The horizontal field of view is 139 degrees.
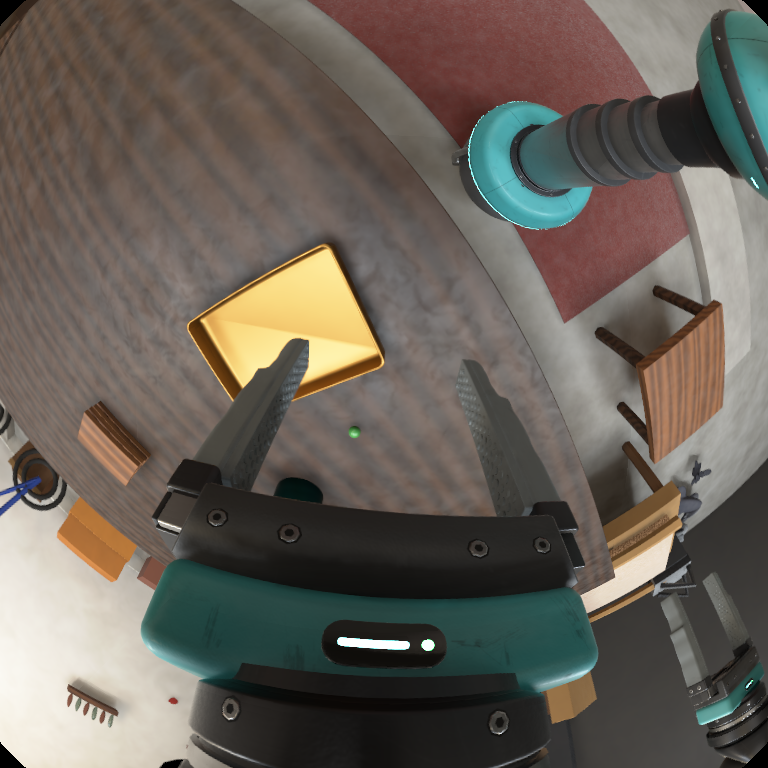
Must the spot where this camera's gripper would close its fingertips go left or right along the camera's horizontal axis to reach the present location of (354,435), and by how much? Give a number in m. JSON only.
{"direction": "left", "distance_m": 0.043}

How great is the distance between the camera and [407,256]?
13.62 inches

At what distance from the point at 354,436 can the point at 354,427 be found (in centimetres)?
1.3

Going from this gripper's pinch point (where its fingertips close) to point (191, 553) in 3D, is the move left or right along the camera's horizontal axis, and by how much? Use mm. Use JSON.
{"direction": "left", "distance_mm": 35}

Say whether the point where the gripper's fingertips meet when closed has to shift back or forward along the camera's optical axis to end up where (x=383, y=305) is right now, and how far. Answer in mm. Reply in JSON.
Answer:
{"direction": "forward", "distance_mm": 208}

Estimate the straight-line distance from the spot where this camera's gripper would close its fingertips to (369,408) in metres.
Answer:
0.29

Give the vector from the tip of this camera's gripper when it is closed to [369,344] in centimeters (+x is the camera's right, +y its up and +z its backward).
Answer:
(-1.9, 3.9, -23.0)

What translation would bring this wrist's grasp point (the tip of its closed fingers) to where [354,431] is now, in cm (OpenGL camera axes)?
(-4.3, -8.0, -28.2)

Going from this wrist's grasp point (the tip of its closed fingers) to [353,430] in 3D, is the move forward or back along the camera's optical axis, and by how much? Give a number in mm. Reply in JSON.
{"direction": "forward", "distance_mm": 283}

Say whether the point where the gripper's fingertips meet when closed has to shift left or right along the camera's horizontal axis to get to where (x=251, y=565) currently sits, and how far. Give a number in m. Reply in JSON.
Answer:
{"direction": "left", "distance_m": 0.023}

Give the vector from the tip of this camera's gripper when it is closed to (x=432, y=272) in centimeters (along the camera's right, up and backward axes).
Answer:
(5.7, 12.0, -18.6)

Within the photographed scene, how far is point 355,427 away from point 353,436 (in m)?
0.01

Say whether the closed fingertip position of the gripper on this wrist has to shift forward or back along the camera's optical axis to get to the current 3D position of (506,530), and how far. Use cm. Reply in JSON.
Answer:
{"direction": "back", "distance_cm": 10.8}

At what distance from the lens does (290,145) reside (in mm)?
279

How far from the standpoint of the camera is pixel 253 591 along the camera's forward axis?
0.134 ft

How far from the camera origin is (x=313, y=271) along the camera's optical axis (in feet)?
1.16

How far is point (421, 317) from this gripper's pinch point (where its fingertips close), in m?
0.23

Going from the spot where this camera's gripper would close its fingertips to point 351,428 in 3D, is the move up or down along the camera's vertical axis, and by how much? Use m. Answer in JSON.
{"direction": "down", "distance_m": 0.076}

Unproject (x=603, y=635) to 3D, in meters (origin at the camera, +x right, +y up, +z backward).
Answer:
(2.481, -2.843, -2.143)

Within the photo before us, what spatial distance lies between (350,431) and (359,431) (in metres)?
0.01
